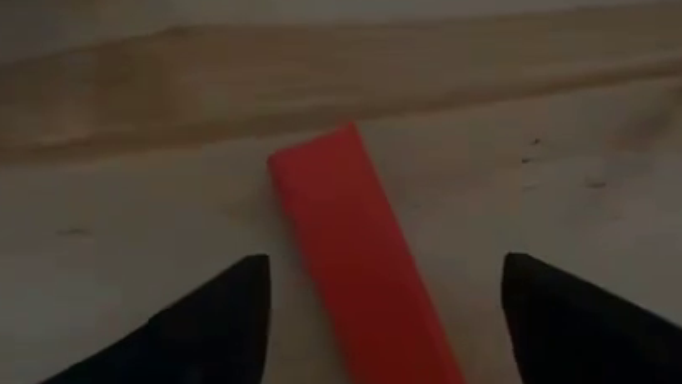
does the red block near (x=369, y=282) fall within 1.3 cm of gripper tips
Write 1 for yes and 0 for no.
0
